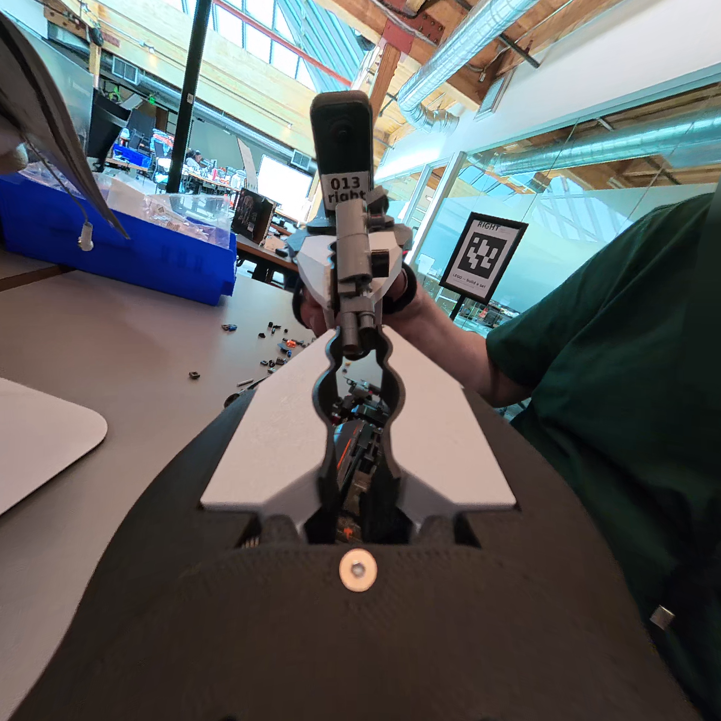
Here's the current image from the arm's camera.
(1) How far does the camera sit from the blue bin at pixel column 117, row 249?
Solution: 439 mm
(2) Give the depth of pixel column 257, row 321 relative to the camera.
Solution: 542 mm
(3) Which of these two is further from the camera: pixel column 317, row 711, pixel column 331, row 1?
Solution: pixel column 331, row 1
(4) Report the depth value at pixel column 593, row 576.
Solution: 52 mm
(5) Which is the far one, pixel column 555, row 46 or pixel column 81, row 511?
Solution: pixel column 555, row 46
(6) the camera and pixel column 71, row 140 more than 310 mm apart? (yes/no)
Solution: no
